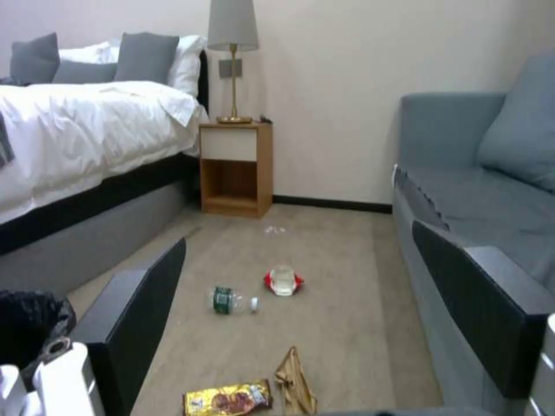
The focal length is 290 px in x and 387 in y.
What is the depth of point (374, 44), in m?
1.734
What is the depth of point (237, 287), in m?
1.111
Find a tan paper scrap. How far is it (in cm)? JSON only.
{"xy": [295, 378], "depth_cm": 67.9}
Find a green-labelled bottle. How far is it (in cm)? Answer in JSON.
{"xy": [229, 301], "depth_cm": 95.4}
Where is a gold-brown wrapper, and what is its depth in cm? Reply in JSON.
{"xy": [228, 398], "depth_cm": 66.7}
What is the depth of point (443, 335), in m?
0.650
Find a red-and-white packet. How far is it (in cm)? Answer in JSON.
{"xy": [285, 283], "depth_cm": 107.6}
